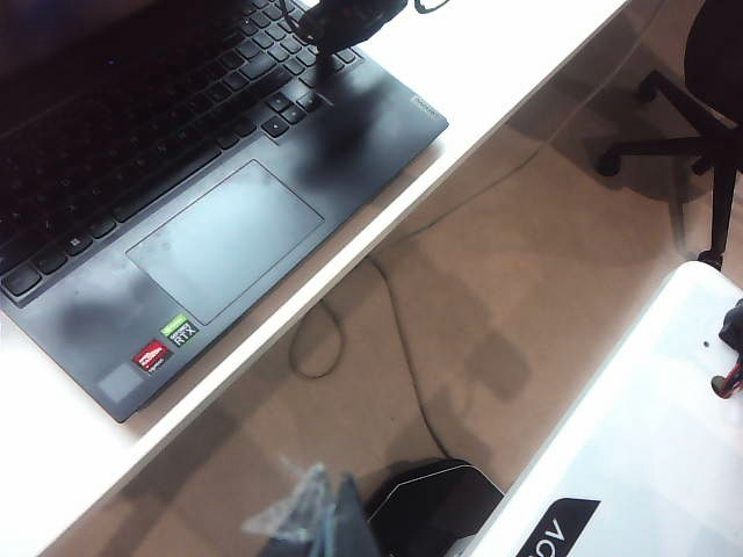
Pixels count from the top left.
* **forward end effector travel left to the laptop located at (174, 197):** 30.1 centimetres.
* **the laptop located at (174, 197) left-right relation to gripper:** Left.
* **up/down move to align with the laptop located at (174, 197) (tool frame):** Down by 5.5 centimetres.
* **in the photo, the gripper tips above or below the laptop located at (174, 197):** Below.
